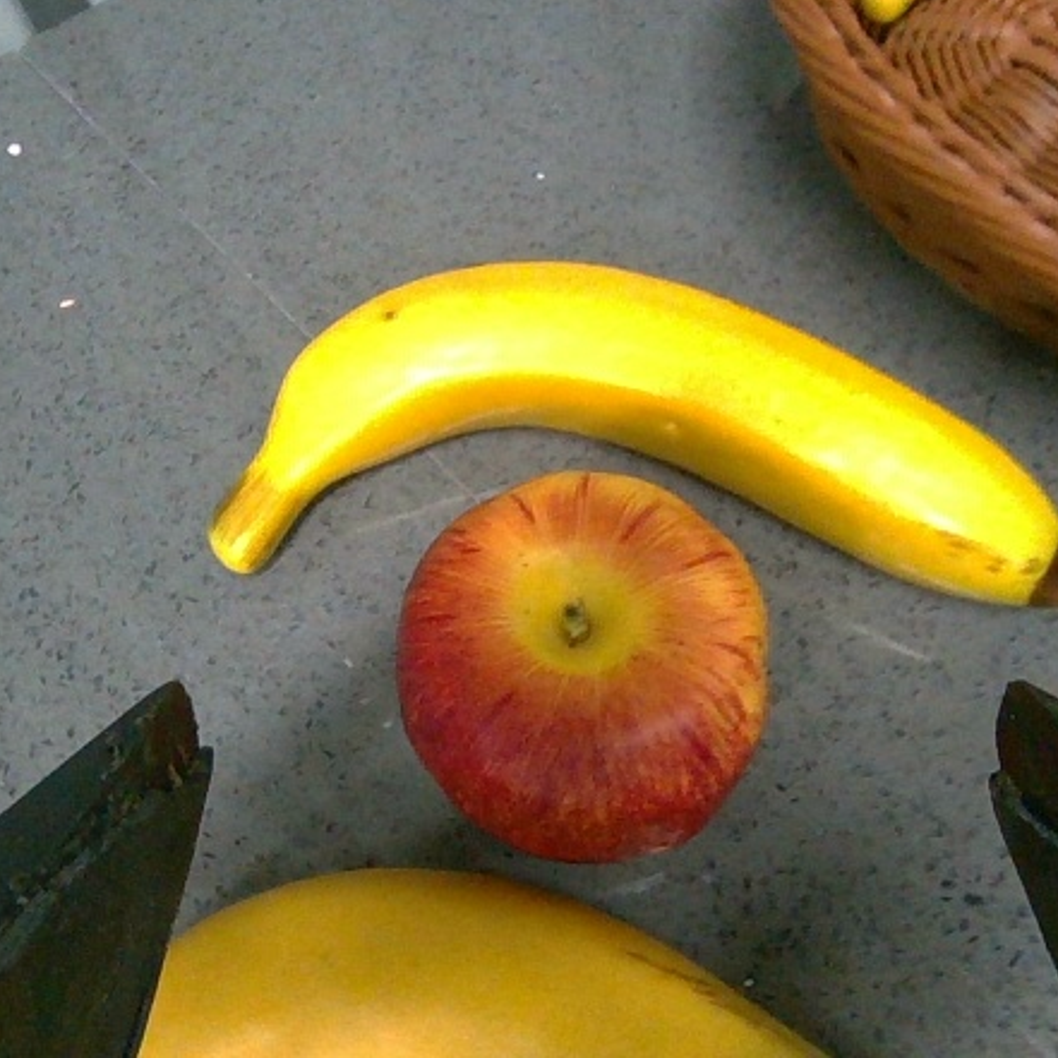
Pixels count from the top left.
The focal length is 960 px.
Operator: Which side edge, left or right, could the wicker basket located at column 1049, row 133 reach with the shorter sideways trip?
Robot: right
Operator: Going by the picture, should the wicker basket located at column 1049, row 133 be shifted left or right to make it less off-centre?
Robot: left
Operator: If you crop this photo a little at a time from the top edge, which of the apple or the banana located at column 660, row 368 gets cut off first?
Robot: the banana
